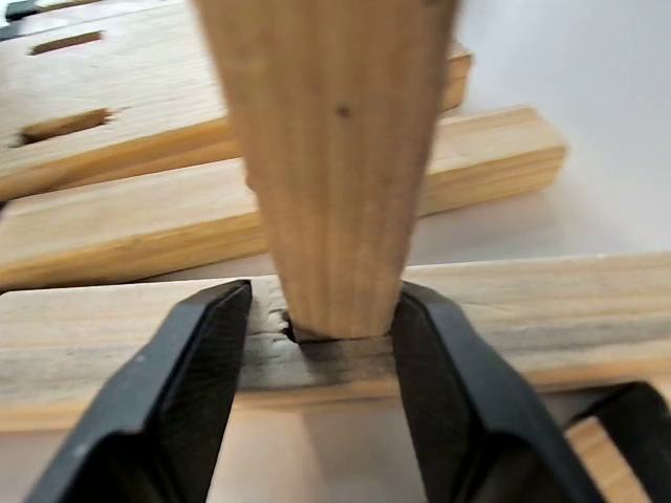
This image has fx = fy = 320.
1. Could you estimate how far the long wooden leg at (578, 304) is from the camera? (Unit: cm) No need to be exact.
~10 cm.
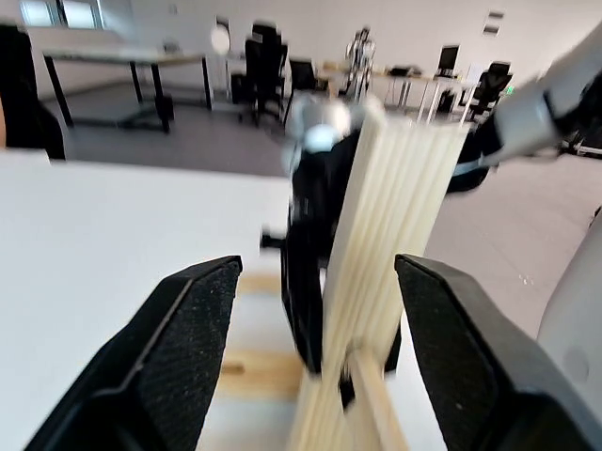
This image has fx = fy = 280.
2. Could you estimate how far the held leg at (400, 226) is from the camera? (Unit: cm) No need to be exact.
~12 cm.
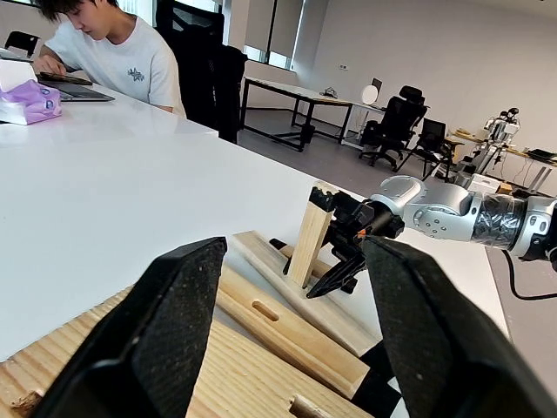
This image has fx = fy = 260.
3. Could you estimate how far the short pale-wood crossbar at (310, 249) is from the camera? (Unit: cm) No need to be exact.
~27 cm.
